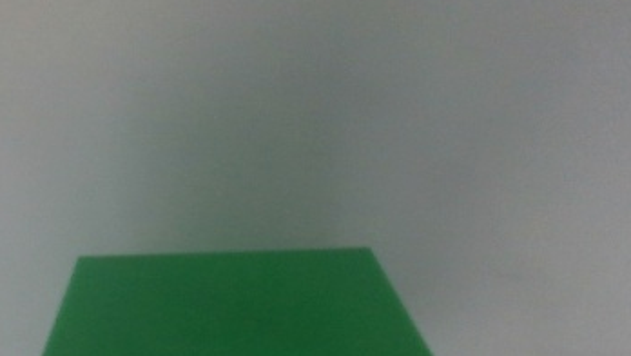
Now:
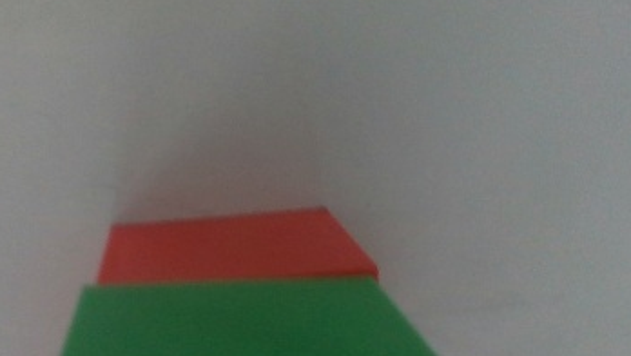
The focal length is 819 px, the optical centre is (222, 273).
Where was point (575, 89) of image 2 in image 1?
out of view
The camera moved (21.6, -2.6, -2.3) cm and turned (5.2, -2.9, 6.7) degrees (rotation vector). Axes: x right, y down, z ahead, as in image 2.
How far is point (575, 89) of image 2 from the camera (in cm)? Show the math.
Match in image 1: out of view, so can't triangulate
Depth ≈ 17.7 cm
